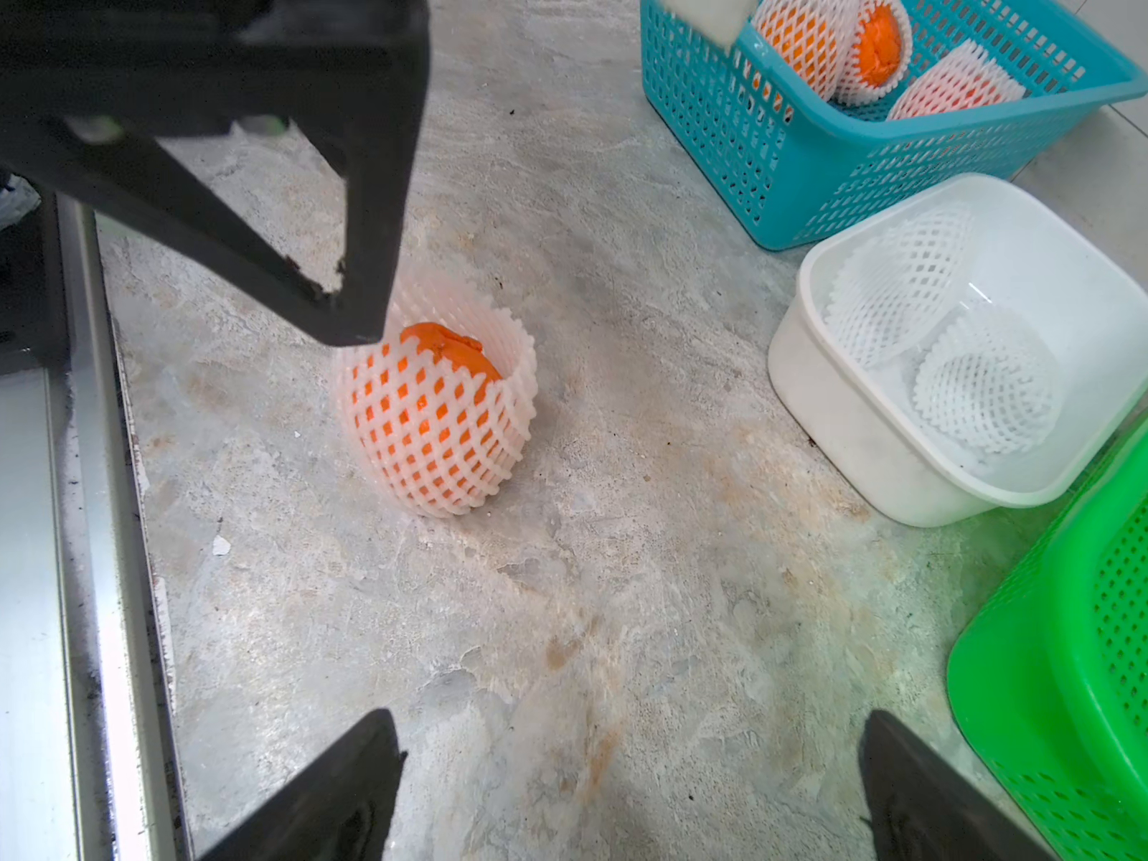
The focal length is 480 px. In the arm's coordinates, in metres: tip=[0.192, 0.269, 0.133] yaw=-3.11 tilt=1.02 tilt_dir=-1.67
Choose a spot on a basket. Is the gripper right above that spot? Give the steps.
Basket: pixel (1141, 661)
Where the gripper would land: (560, 750)
Gap right in the picture ~ 0.316 m
Gap up in the picture ~ 0.044 m
Picture right, in the arm's axes = (cos(yaw), sin(yaw)) = (cos(-3.11), sin(-3.11)) = (-1.000, -0.032)
Picture up, in the arm's axes = (-sin(yaw), cos(yaw)) = (0.032, -1.000)
Move = gap right * picture right + gap up * picture up = 0.316 * (-1.000, -0.032) + 0.044 * (0.032, -1.000) = (-0.315, -0.054) m
Goal = tip + move = (0.192, 0.269) + (-0.315, -0.054) = (-0.123, 0.215) m
Length of the move = sqrt((-0.315)**2 + (-0.054)**2) = 0.320 m
Lined up (within 0.02 m)? 0.320 >= 0.02, so no
